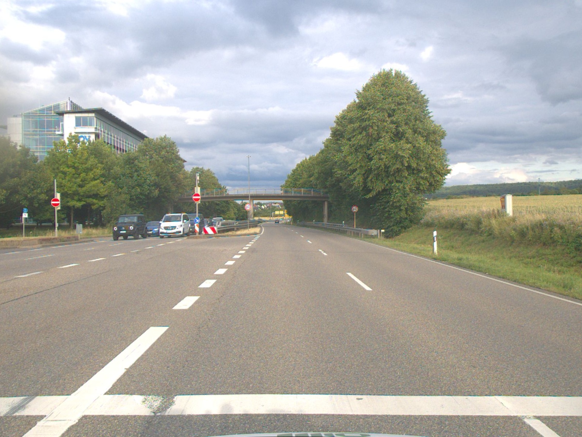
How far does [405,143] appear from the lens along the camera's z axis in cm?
4835

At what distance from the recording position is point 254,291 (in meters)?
12.1

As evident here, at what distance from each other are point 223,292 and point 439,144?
41.1 m

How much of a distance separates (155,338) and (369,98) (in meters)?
42.3

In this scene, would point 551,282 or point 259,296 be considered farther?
point 551,282

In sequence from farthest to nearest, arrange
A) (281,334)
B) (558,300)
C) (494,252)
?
(494,252)
(558,300)
(281,334)

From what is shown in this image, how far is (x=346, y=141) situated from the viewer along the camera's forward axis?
4848 centimetres

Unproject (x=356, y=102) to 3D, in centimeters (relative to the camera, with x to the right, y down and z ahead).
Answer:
(641, -1079, 5724)

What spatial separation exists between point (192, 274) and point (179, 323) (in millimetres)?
7607

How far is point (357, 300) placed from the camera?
11035mm

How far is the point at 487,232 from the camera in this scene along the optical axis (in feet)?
97.5

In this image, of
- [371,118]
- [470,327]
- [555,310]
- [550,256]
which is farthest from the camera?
[371,118]

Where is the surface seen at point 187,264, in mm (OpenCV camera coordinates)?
(-3339, 1425, 18931)

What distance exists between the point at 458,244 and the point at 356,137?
1791cm

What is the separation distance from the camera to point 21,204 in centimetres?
6157

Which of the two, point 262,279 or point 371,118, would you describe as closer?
point 262,279

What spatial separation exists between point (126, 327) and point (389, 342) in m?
3.64

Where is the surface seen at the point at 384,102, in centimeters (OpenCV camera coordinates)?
(756, -891, 4739)

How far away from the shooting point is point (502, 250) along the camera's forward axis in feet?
84.9

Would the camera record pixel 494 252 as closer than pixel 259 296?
No

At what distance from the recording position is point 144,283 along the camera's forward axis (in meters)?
13.7

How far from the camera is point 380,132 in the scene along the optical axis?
47.0 meters

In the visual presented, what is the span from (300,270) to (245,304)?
22.2 feet
